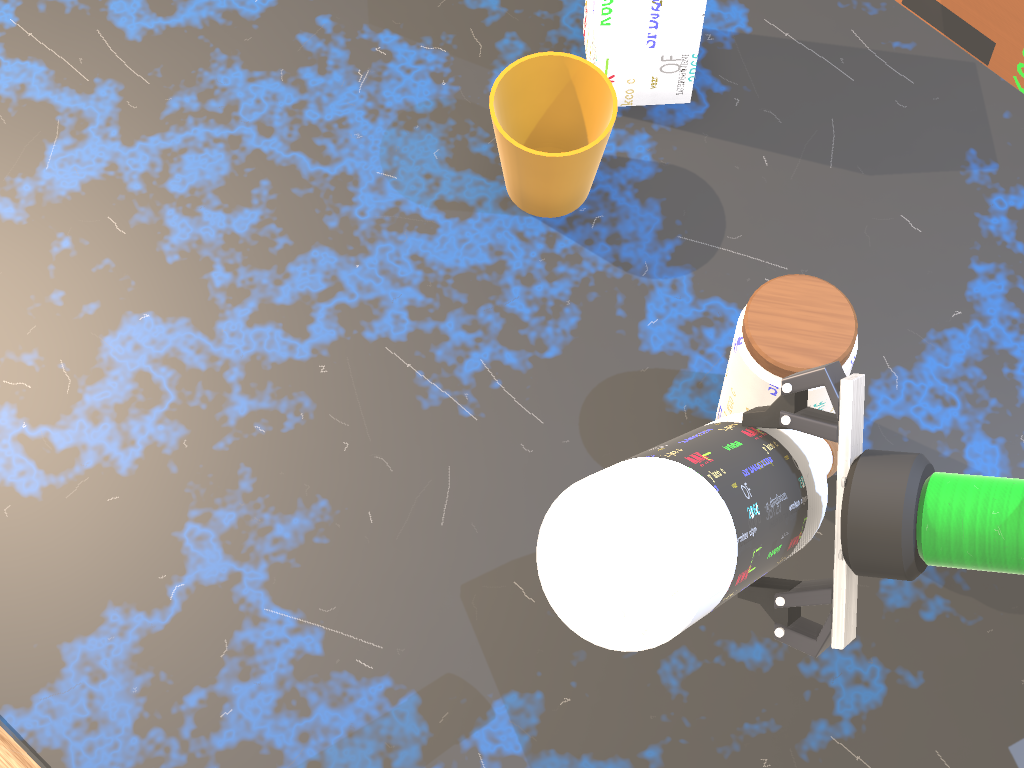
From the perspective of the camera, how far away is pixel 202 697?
4.445 feet

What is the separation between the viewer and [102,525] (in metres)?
1.409

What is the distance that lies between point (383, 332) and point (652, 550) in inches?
24.53

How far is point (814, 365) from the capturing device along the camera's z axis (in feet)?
4.309

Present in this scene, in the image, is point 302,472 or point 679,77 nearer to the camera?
point 302,472

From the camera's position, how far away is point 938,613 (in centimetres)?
139.4

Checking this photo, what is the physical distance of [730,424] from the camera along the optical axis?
1017mm

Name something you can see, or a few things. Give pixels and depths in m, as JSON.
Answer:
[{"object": "cup", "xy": [551, 121], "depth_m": 1.534}]

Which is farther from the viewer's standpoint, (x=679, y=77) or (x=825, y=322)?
(x=679, y=77)

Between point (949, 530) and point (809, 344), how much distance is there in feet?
1.194

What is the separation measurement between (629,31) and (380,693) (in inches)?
19.34

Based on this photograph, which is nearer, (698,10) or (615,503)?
(615,503)

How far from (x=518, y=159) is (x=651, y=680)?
14.29 inches

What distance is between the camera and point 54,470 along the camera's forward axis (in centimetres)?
142.7

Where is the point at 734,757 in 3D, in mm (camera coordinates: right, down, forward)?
(139, 233, 1344)

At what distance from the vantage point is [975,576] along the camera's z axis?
55.39 inches

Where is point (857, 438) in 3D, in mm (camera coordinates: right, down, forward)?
(161, 25, 1003)

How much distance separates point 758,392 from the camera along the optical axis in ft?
4.416
